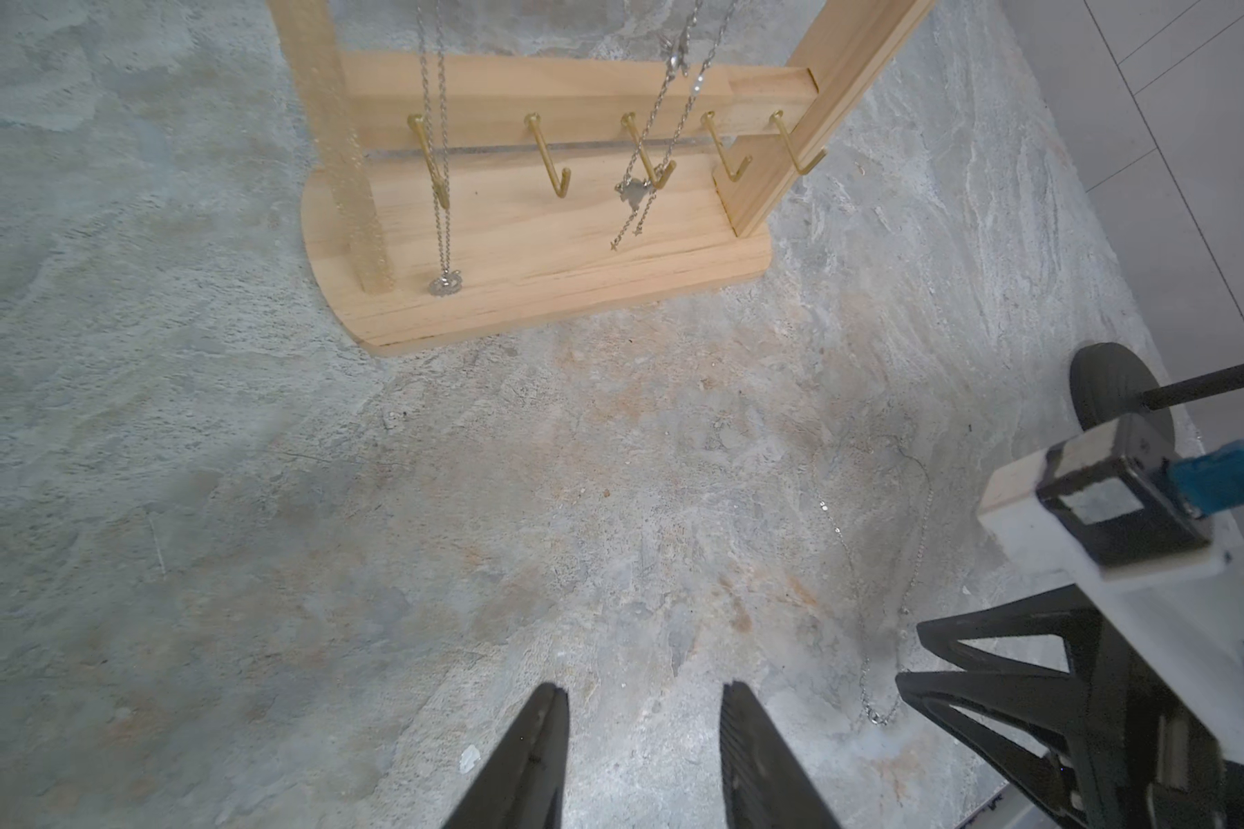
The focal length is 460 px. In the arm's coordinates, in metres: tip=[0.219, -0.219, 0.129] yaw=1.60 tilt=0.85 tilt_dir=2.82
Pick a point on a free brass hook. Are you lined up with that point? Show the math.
Free brass hook: at (776, 116)
Where the gripper would land if lowered vertically: (546, 643)
Gap right in the image ≈ 0.077 m
Gap up in the image ≈ 0.214 m
Image right, in the arm's axes = (cos(yaw), sin(yaw)) = (cos(1.60), sin(1.60)) = (-0.029, 1.000)
Image up, in the arm's axes = (-sin(yaw), cos(yaw)) = (-1.000, -0.029)
Move = gap right × image right + gap up × image up = 0.077 × (-0.029, 1.000) + 0.214 × (-1.000, -0.029) = (-0.216, 0.071) m
New position = tip + move = (0.219, -0.219) + (-0.216, 0.071) = (0.003, -0.148) m
Length of the move = √((-0.216)² + 0.071²) = 0.227 m
Lined up (within 0.02 m)? 0.227 ≥ 0.02, so no
